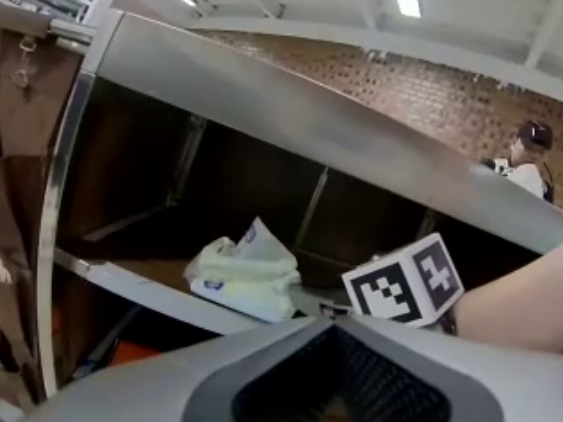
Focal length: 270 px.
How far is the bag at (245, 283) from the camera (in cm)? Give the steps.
Real span: about 11.0 cm
Edge pixels: (223, 304), (284, 247)
Apparent span = sqrt((284 - 223)^2 + (304 - 247)^2) = 83 px
Distance = focal length * real span / apparent span = 270 * 11.0 / 83 = 35.8 cm
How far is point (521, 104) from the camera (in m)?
1.987
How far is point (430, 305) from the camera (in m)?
0.191
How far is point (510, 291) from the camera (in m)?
0.197
